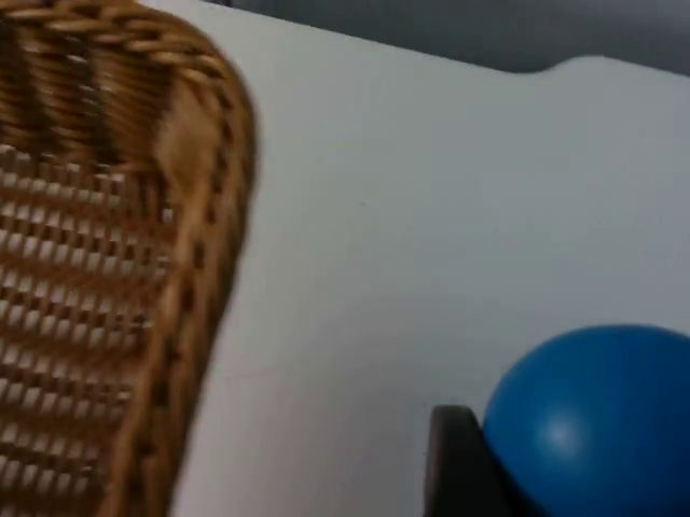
(1) is the blue ball at <593, 421> closer than 14 centimeters to the camera
A. Yes
B. No
Solution: A. Yes
(2) Please tell me the depth of the surface at <377, 407> as seen from the camera.
A. 21 centimeters
B. 36 centimeters
C. 61 centimeters
D. 103 centimeters
Solution: B. 36 centimeters
(3) So how far is the blue ball at <593, 421> from the surface at <472, 26>?
A. 27 centimeters
B. 43 centimeters
Solution: B. 43 centimeters
(4) What's the distance from my viewpoint to the surface at <487, 313>?
A. 66 centimeters
B. 37 centimeters
Solution: B. 37 centimeters
(5) please estimate depth for the surface at <486, 379>
A. 36 centimeters
B. 59 centimeters
Solution: A. 36 centimeters
(6) From the camera, how far is the surface at <438, 236>?
A. 174 centimeters
B. 82 centimeters
C. 39 centimeters
Solution: C. 39 centimeters
(7) What's the camera's distance to the surface at <472, 26>?
A. 28 centimeters
B. 47 centimeters
Solution: B. 47 centimeters
